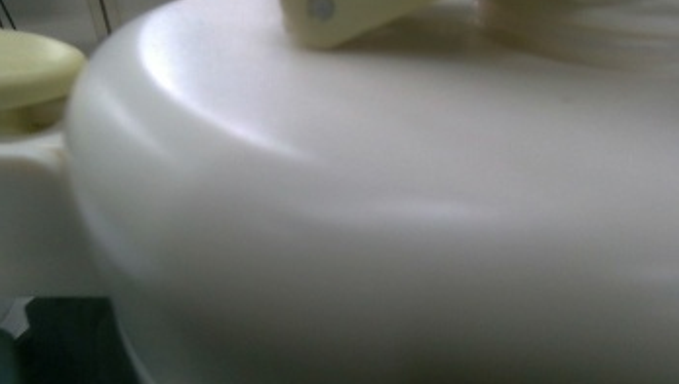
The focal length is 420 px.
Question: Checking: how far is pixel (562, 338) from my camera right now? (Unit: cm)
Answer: The depth is 3.7 centimeters.

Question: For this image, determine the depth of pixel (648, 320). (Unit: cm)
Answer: Close to 3.6 centimeters.

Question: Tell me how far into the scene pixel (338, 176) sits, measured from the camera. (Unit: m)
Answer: Around 0.043 meters.

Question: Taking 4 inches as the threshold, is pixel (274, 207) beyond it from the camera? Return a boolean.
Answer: False

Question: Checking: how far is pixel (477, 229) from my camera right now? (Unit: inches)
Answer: That's 1.6 inches.

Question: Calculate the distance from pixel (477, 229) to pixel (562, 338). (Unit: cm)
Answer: About 1.2 centimeters, straight-line.

